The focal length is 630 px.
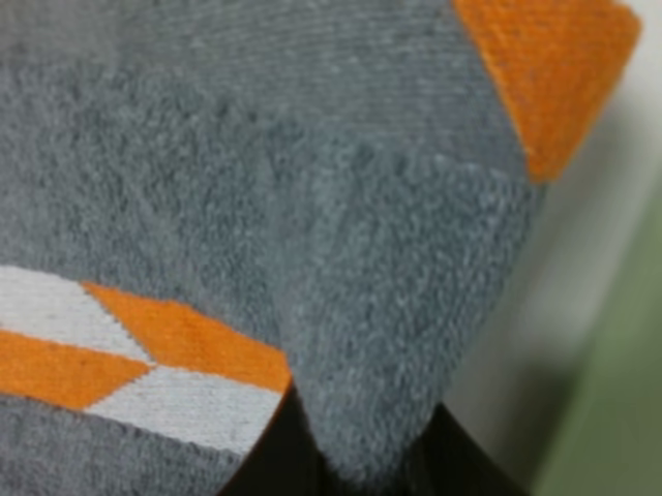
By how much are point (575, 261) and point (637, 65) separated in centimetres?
4.9

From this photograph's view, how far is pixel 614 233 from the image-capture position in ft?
0.521

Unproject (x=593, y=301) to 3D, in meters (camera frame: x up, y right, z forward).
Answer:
(-0.013, 0.067, 0.163)

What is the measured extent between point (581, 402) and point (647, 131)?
0.236 ft

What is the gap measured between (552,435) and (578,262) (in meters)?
0.050

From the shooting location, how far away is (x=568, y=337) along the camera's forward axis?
6.55 inches

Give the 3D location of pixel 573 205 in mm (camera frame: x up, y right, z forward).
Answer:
(11, 59, 157)

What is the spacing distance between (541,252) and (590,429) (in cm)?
5.2

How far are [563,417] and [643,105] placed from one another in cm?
8.4

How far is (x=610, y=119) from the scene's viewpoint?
15.2cm

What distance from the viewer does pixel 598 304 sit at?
16.4 centimetres

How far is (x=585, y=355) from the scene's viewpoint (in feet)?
0.550

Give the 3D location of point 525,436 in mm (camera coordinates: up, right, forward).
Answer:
(-52, 53, 176)

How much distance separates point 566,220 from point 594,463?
70mm

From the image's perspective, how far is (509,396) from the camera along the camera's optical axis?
6.81 inches

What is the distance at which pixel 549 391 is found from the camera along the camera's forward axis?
17.2 cm

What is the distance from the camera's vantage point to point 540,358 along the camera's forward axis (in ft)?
0.552

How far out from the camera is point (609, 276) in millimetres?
162
